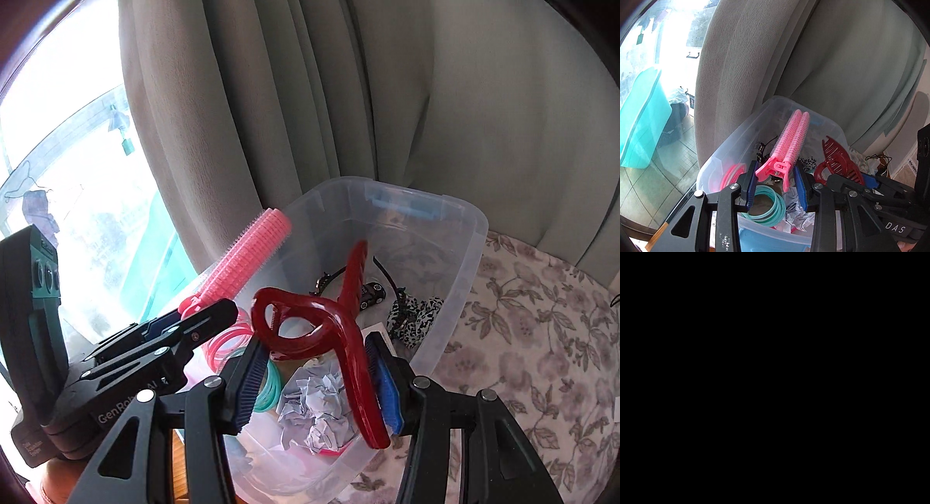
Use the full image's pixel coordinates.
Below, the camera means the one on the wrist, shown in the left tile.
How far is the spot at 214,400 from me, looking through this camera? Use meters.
about 0.069 meters
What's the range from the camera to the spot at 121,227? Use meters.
about 0.930 meters
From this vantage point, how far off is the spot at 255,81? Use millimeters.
about 175 millimeters
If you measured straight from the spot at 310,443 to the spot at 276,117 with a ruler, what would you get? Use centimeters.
about 31.4 centimeters
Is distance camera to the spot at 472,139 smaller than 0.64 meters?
yep
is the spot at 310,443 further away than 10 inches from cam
nope
